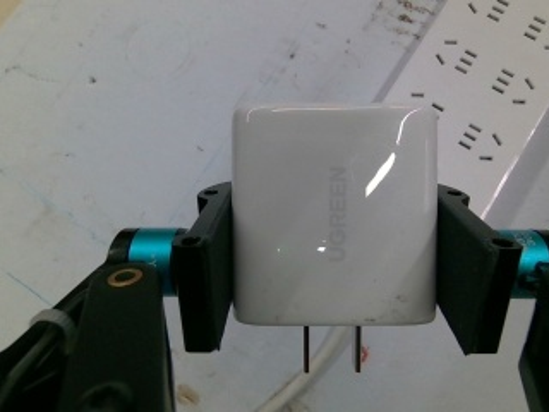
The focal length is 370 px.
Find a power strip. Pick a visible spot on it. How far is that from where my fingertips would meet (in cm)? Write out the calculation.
Where the fingertips would meet: at (326, 230), depth ≈ 11.4 cm
Power strip: at (488, 67), depth ≈ 22.8 cm
Ahead = object depth - fingertip depth = 22.8 - 11.4 = 11.4 cm
Right of the fingertips ≈ 10.9 cm
Down from the fingertips ≈ -9.3 cm
Straight-line distance = sqrt(ahead^2 + right^2 + down^2) = sqrt(11.4^2 + 10.9^2 + (-9.3)^2) = 18.3 cm
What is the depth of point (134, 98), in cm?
27.1
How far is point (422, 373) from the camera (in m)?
0.225
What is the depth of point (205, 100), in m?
0.267
